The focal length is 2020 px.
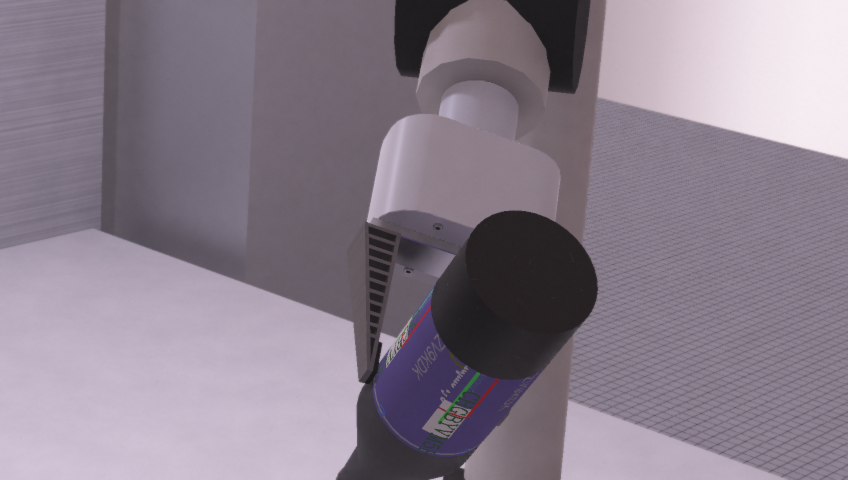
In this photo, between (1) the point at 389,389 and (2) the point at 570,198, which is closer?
(1) the point at 389,389

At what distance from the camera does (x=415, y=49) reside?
1058mm

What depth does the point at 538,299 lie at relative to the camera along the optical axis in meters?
0.84

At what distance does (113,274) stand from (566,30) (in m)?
1.28

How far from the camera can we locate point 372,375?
0.92 metres

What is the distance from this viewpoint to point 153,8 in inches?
91.36

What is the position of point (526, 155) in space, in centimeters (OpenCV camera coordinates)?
(5.0, -4.2, 99.5)

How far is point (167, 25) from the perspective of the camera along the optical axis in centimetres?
231.0

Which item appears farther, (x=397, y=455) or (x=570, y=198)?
(x=570, y=198)

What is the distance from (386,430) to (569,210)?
0.43 meters

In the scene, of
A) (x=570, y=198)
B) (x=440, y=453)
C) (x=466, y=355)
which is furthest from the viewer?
(x=570, y=198)

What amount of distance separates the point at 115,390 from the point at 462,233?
100.8 cm

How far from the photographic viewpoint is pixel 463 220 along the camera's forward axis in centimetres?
95.9

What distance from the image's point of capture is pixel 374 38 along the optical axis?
7.784 ft

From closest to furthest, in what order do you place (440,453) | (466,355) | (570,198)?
(466,355), (440,453), (570,198)

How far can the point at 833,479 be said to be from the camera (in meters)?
3.75

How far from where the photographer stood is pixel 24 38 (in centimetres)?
224.7

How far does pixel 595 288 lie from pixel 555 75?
231 millimetres

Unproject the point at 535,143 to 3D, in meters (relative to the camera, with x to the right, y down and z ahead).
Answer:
(0.072, -0.062, 1.301)

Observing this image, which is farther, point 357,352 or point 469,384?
point 357,352

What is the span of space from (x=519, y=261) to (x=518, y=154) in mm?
160

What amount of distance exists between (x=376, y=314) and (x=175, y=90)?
1.43 meters

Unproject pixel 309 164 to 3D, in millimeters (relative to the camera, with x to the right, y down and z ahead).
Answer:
(-133, -87, 2339)
